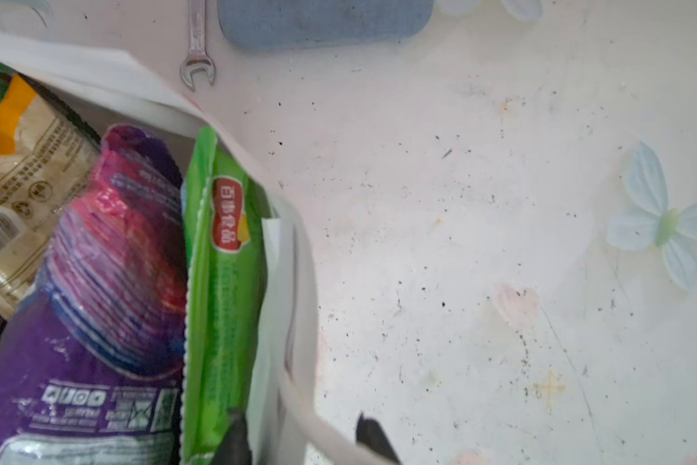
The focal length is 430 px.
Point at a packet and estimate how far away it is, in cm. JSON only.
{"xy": [223, 232], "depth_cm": 12.5}
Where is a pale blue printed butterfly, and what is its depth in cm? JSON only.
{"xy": [664, 227], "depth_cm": 34.8}
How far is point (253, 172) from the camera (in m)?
0.132
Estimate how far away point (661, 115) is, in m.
0.352
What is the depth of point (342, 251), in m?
0.333
